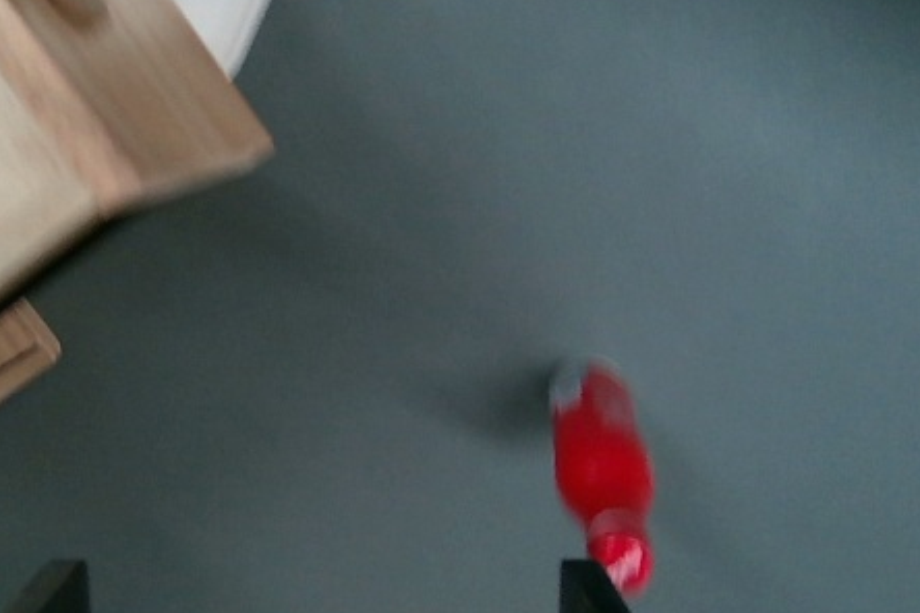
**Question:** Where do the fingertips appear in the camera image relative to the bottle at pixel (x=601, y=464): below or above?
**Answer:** below

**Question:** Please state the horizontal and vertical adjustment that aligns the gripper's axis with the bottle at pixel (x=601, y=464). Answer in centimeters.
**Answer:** 12.9 cm right and 6.4 cm down

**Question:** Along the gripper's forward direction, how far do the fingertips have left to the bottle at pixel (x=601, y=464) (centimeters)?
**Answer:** 25.0 cm

